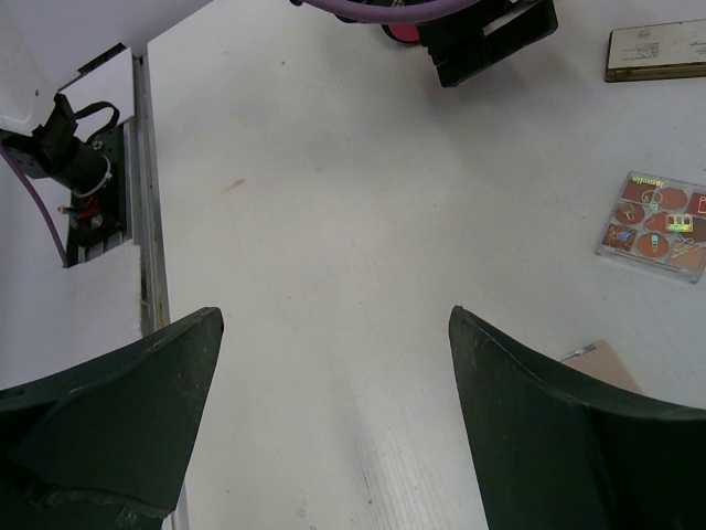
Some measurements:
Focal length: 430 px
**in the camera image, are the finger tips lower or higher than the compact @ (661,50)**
lower

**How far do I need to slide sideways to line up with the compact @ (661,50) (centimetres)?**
right: 26.2

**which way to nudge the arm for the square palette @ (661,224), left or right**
right

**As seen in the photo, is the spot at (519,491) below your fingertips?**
yes

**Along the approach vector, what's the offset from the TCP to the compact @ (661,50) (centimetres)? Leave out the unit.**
29.0

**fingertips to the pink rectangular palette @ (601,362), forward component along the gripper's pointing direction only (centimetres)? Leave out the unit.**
5.2

